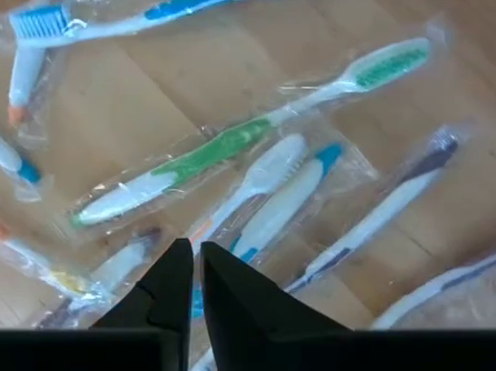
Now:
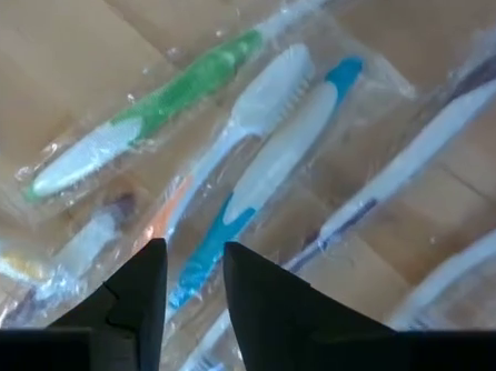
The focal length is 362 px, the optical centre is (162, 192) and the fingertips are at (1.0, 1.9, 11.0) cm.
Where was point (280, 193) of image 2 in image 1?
[277, 239]
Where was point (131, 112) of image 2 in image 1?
[168, 167]
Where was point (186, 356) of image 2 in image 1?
[194, 363]
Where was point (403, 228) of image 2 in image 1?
[369, 272]
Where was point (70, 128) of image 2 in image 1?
[116, 175]
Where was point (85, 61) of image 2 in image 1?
[134, 125]
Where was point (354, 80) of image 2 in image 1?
[335, 160]
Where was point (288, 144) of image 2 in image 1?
[285, 203]
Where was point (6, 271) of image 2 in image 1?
[53, 283]
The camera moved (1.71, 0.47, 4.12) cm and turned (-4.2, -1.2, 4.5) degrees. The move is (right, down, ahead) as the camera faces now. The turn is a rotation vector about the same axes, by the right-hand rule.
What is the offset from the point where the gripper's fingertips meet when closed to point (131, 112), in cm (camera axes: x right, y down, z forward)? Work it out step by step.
Same point in image 1: (168, 167)
Lens distortion: small
With the camera's turn undone = (168, 167) rotated by (4.2, 1.2, -4.5) degrees = (173, 139)
Shift in x = 173 - 131 = 42 px
Pixels from centre = 173 - 162 = 11 px
Depth = (focal length * move right - pixels from centre * move ahead) / shift = (362 * 1.71 - 11 * 4.12) / 42 = (619.02 - 45.32) / 42 = 573.7 / 42 = 13.7 cm
Right of the camera = (x - centre x) * depth / focal length = (131 - 162) * 13.7 / 362 = -1.2 cm
Down from the camera = (y - centre y) * depth / focal length = (112 - 192) * 13.7 / 362 = -3.0 cm
From the fingertips = (right, down, depth) - fingertips = (-1.2, -3.0, 13.7) - (1.0, 1.9, 11.0) = (-2.2, -4.9, 2.7) cm
Between the fingers? no
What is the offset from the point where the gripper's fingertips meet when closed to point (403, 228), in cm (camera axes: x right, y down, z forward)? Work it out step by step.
Same point in image 1: (369, 272)
Lens distortion: small
With the camera's turn undone = (369, 272) rotated by (4.2, 1.2, -4.5) degrees = (381, 229)
Shift in x = 381 - 403 = -22 px
Pixels from centre = 381 - 162 = 219 px
Depth = (focal length * move right - pixels from centre * move ahead) / shift = (362 * 1.71 - 219 * 4.12) / (-22) = (619.02 - 902.28) / (-22) = -283.26 / (-22) = 12.9 cm
Right of the camera = (x - centre x) * depth / focal length = (403 - 162) * 12.9 / 362 = 8.6 cm
Down from the camera = (y - centre y) * depth / focal length = (228 - 192) * 12.9 / 362 = 1.3 cm
From the fingertips = (right, down, depth) - fingertips = (8.6, 1.3, 12.9) - (1.0, 1.9, 11.0) = (7.6, -0.6, 1.9) cm
Between the fingers? no
